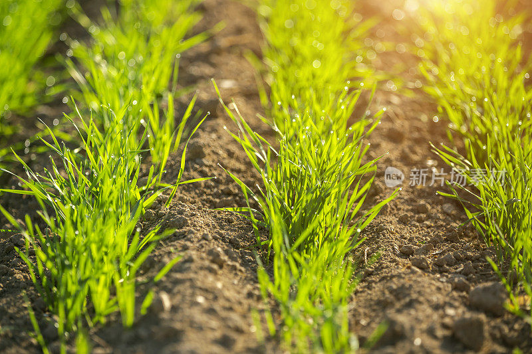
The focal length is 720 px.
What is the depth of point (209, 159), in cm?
76.5
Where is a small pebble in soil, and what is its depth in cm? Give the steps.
Position in the image: (489, 297)
Edges: (469, 293), (504, 301)
Size in pixels = √((504 - 469)² + (301 - 293)²) = 36 px
True size ≈ 2.9 cm
Depth = focal length · true size / size in pixels = 720 · 2.9 / 36 = 58.0 cm
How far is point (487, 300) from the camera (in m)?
0.583
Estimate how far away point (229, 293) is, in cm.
58.4
